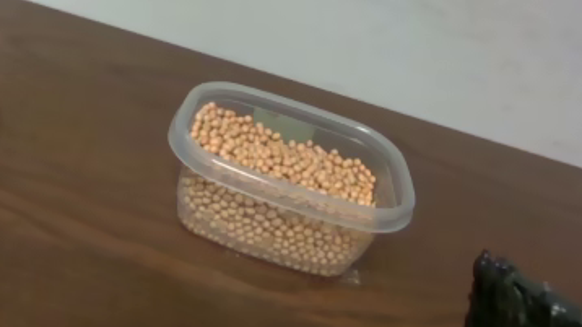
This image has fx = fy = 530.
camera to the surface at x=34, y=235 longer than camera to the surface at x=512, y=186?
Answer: nope
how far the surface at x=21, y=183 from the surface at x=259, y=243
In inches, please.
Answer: 6.5 inches
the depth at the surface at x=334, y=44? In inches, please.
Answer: 24.0 inches
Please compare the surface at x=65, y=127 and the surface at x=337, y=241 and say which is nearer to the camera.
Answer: the surface at x=337, y=241
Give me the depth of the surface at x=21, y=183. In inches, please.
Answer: 13.3 inches
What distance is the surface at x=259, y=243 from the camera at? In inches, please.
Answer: 13.7 inches
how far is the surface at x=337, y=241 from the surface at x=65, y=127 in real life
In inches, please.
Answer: 9.1 inches
